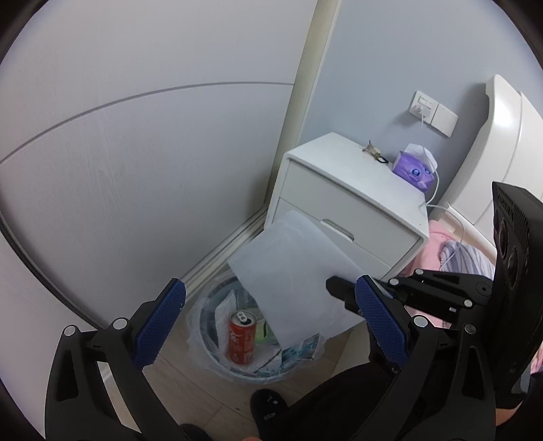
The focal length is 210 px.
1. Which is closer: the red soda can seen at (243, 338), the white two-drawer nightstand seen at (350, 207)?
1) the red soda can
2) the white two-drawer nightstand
1) the red soda can
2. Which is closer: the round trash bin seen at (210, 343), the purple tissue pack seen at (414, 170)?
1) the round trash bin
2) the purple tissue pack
1) the round trash bin
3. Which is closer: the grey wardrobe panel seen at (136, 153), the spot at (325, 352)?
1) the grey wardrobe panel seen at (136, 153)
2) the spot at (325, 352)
1) the grey wardrobe panel seen at (136, 153)
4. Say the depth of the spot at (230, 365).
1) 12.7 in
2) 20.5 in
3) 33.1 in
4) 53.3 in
1) 12.7 in
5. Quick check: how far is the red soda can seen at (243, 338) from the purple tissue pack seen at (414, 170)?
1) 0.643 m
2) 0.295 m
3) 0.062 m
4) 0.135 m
1) 0.643 m
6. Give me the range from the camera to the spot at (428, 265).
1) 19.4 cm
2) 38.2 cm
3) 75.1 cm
2) 38.2 cm
